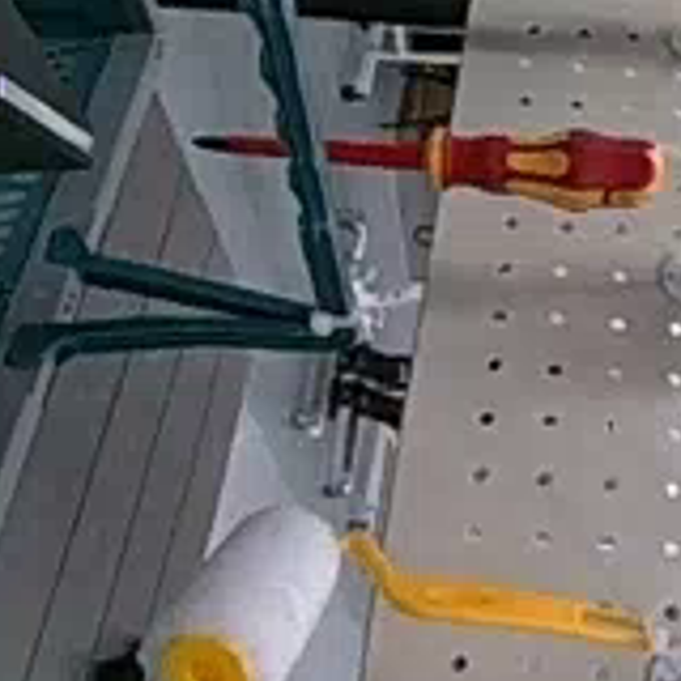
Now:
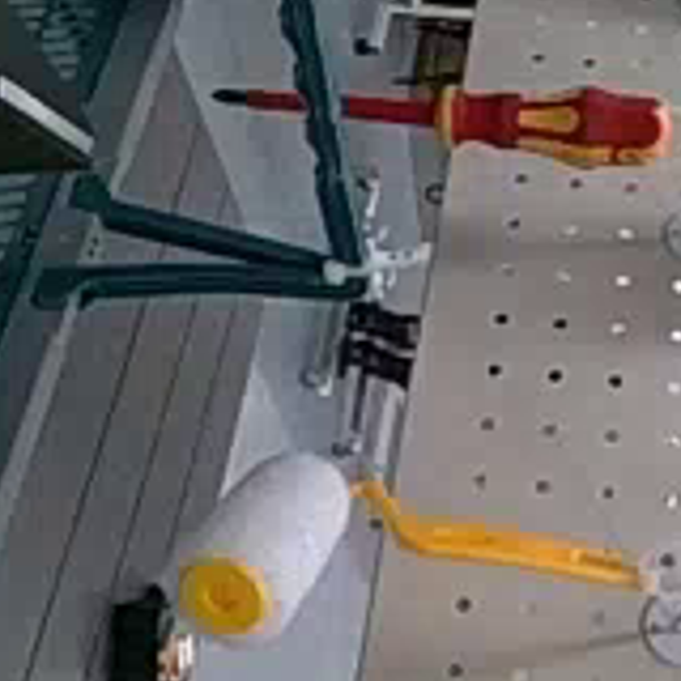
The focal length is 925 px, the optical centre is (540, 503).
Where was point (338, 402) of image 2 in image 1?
[329, 443]
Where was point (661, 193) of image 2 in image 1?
[655, 234]
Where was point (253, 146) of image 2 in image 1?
[239, 192]
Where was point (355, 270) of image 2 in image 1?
[342, 320]
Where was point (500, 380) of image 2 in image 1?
[493, 429]
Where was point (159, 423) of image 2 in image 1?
[145, 473]
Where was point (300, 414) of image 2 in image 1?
[290, 458]
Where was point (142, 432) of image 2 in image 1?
[127, 482]
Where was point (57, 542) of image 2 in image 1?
[39, 599]
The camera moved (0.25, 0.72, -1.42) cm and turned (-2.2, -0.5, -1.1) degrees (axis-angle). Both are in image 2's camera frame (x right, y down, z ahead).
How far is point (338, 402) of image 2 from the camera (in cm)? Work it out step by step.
Match in image 1: (329, 443)
Lens distortion: small
With the camera's turn undone = (329, 443) rotated by (2.2, 0.5, 1.1) degrees = (338, 403)
Parallax in y = 403 - 402 = 1 px, too small to triangulate
Depth by eye: about 196.3 cm
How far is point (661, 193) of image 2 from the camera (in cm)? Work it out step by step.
Match in image 1: (655, 234)
Lens distortion: small
With the camera's turn undone = (655, 234) rotated by (2.2, 0.5, 1.1) degrees = (670, 197)
Parallax in x = 670 - 661 = 9 px, too small to triangulate
Depth by eye: about 48.2 cm
